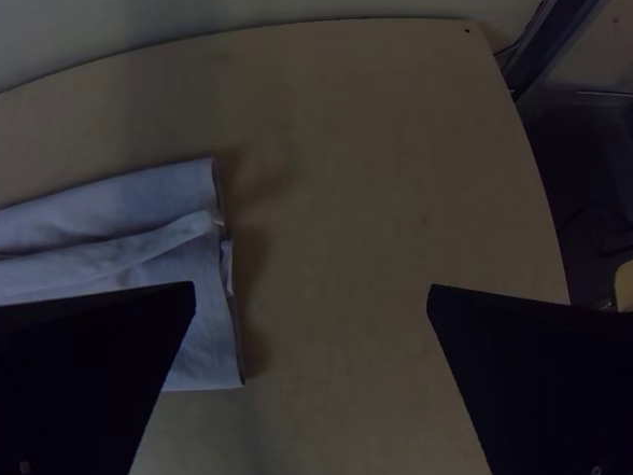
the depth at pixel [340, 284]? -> About 307 mm.
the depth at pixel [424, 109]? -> About 345 mm.
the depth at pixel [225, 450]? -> About 273 mm.
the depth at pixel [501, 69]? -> About 498 mm.
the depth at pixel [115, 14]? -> About 310 mm.
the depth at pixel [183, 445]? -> About 271 mm.
